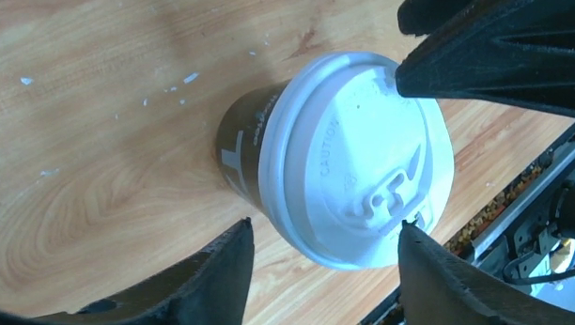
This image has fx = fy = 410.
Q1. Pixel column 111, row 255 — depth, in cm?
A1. 20.9cm

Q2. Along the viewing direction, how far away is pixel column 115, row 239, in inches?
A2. 8.3in

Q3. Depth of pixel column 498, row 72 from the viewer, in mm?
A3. 126mm

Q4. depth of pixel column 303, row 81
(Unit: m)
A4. 0.144m

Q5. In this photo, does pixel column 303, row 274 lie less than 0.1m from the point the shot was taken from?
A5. No

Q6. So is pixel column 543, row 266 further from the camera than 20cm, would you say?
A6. Yes

